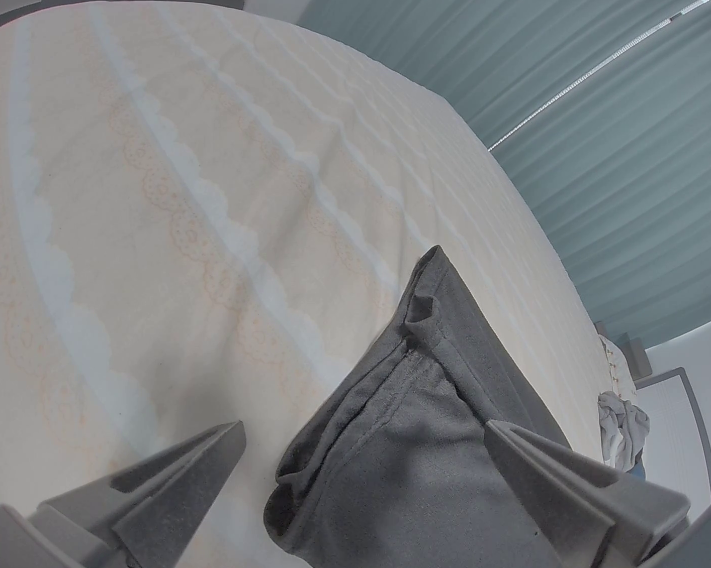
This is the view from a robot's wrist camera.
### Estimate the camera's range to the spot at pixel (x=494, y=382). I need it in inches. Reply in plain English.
6.5 in or so.

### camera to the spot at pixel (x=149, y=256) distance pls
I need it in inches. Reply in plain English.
Its depth is about 3.3 in.

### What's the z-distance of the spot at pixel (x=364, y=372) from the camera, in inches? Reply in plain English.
The spot at pixel (x=364, y=372) sits about 4.8 in away.

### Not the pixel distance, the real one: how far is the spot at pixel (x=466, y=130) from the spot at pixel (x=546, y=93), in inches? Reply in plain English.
Around 29.6 in, point to point.

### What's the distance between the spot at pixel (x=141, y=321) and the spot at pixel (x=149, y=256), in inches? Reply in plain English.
Just about 1.0 in.

